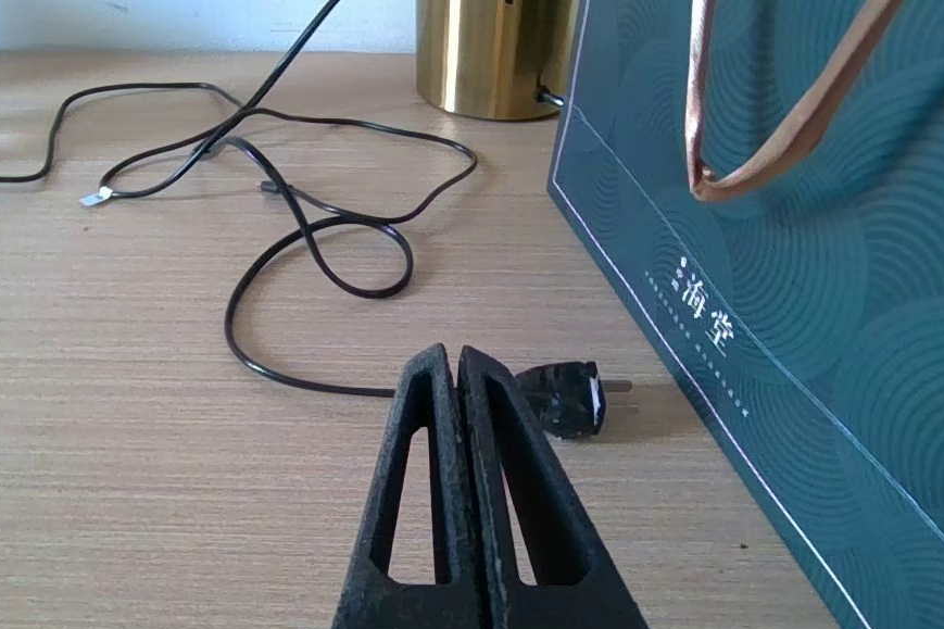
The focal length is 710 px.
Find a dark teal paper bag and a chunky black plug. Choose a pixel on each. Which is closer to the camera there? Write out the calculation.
Dark teal paper bag: at (847, 327), depth ≈ 20.7 cm
Chunky black plug: at (567, 399), depth ≈ 28.1 cm
Comparison: 20.7 < 28.1
Closer to the camera: dark teal paper bag
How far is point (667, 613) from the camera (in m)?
0.240
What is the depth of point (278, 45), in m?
0.551
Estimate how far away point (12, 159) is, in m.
0.442
